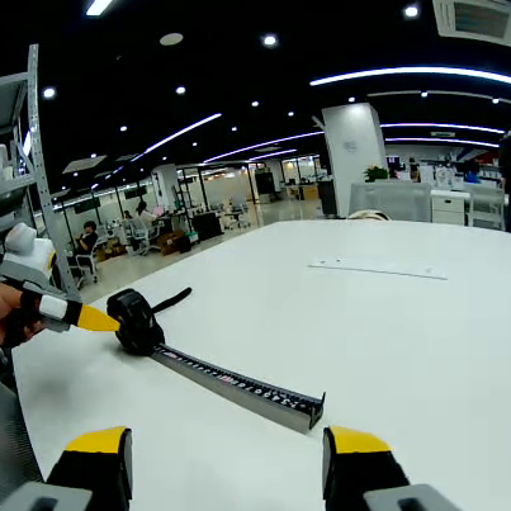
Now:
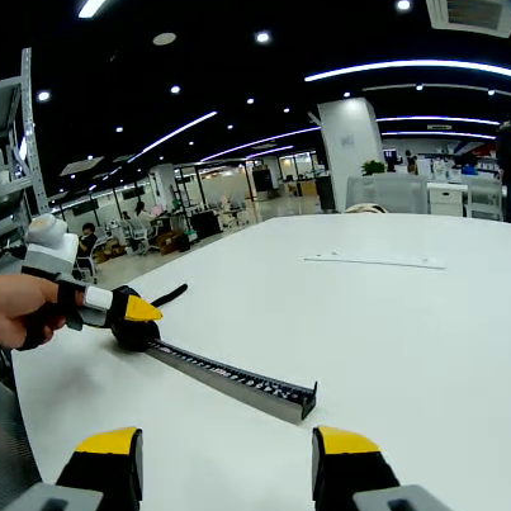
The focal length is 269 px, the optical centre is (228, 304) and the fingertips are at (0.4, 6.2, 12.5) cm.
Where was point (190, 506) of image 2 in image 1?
out of view
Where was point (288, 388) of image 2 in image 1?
[296, 398]
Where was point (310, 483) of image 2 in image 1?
[319, 483]
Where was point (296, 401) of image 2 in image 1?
[304, 410]
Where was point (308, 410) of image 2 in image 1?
[316, 420]
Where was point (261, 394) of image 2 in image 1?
[269, 403]
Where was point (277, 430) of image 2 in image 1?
[284, 439]
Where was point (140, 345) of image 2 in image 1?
[144, 349]
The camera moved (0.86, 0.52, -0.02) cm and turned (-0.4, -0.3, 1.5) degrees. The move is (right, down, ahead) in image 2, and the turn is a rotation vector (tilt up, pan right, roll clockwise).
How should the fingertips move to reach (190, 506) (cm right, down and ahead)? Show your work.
Same point in image 1: out of view, so can't triangulate
Depth ~ 14.3 cm
Right of the camera ~ -2.6 cm
Down from the camera ~ 13.7 cm
From the fingertips = (right, down, depth) - fingertips = (-2.6, 13.7, 14.3) - (0.4, 6.2, 12.5) = (-3.0, 7.5, 1.8) cm
Is that point where the fingertips would close? no
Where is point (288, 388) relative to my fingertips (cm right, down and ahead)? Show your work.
Same point in image 1: (296, 398)
Lens distortion: too large to triangulate
Depth ~ 21.1 cm
Right of the camera ~ 5.0 cm
Down from the camera ~ 7.0 cm
From the fingertips = (right, down, depth) - fingertips = (5.0, 7.0, 21.1) - (0.4, 6.2, 12.5) = (4.6, 0.8, 8.6) cm
Is that point where the fingertips would close? no
